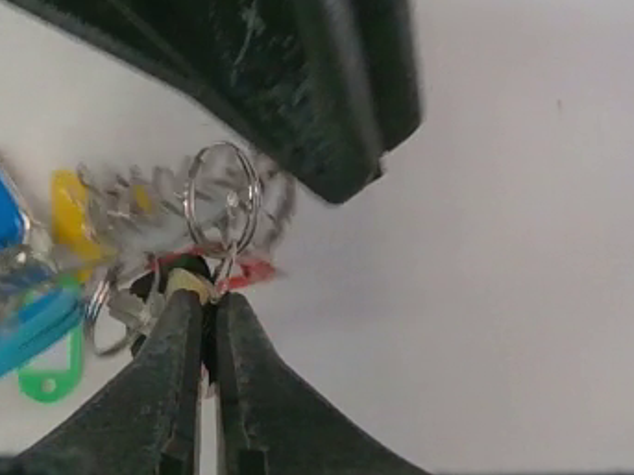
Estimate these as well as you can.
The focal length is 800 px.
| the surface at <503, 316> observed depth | 43 centimetres |
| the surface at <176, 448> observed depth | 8 centimetres |
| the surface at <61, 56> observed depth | 31 centimetres |
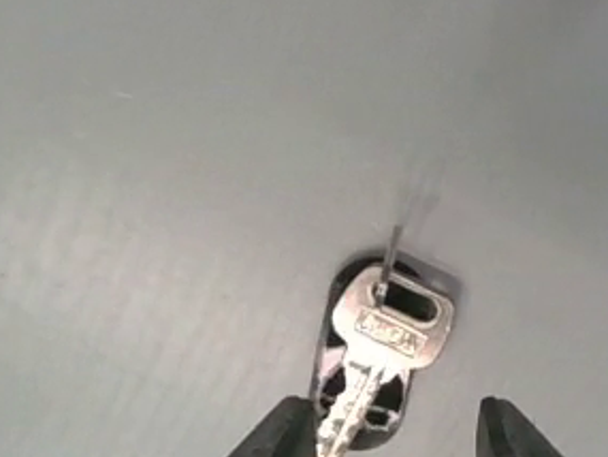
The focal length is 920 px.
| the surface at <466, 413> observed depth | 21 centimetres |
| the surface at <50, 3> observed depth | 19 centimetres |
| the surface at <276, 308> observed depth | 21 centimetres |
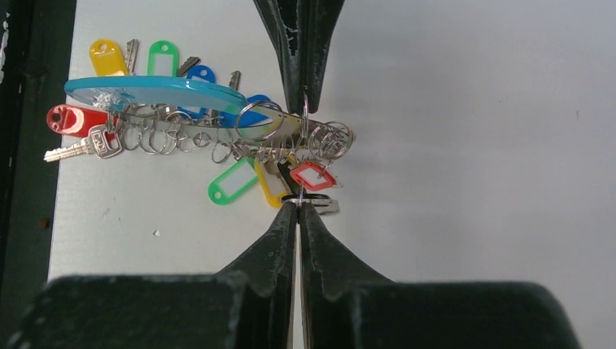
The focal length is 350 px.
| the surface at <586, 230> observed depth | 40 centimetres |
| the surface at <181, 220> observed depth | 27 centimetres |
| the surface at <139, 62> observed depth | 28 centimetres |
